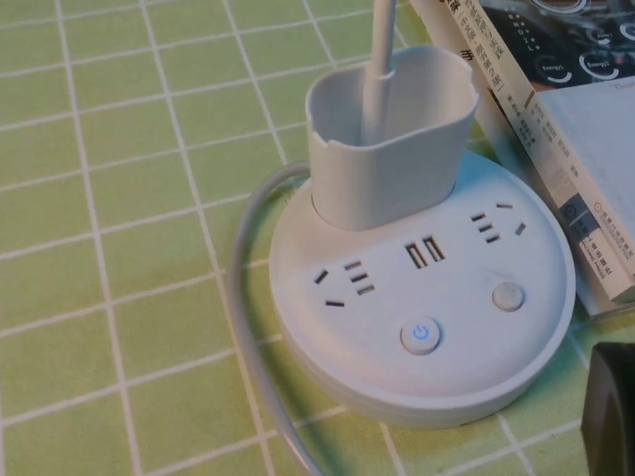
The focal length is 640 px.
To push the plain button near 506,295 off the farther of the photo's left and right edges, which side of it do I poke, right or left?
Options: right | left
Answer: right
Counting pixel columns from the left edge, does the plain button near 506,295 come before the middle column?
Options: yes | no
Answer: no
Would swinging the camera left bring the power button near 420,334 closer to the middle of the image?
Options: no | yes
Answer: no
